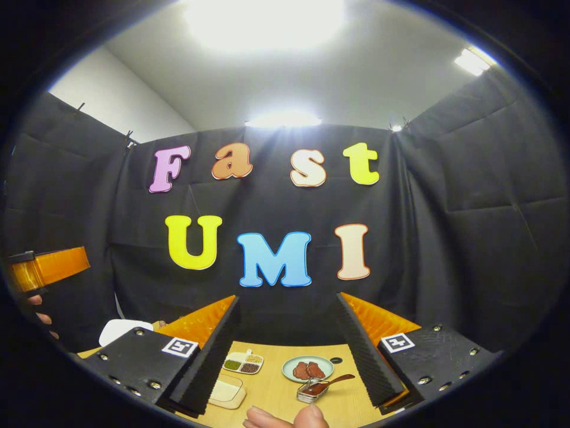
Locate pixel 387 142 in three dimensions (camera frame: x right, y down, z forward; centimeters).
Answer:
(63.4, -50.6, 98.6)

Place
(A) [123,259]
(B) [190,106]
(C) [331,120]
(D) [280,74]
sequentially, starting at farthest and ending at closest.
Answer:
(C) [331,120], (B) [190,106], (D) [280,74], (A) [123,259]

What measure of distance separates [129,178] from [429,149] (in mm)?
1741

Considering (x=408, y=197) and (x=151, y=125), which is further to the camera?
(x=151, y=125)

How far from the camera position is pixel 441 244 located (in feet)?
2.078

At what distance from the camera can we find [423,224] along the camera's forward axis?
73.3cm

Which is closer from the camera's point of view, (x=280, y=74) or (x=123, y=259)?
(x=123, y=259)

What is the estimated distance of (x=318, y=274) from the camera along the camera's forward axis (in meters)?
0.849

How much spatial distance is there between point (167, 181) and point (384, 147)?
1.289m

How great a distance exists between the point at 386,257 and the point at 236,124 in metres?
3.075

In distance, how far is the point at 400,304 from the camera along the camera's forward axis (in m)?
0.746

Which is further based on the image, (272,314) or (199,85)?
(199,85)

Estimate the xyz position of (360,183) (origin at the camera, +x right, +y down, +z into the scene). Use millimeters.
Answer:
(391, -182, 931)

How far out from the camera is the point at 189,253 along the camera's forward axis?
849 millimetres

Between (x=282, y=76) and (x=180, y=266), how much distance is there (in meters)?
2.443

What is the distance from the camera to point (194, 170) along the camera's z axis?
3.082ft

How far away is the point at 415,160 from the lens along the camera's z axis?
2.670ft

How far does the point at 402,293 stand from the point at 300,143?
1.062m

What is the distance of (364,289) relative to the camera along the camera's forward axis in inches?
32.02

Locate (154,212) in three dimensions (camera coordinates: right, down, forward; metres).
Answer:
(-0.719, -0.013, 0.872)

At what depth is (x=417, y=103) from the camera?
1.799 m

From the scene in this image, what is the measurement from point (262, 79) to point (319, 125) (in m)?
1.586

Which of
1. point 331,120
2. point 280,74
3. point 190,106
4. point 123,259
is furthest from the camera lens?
point 331,120
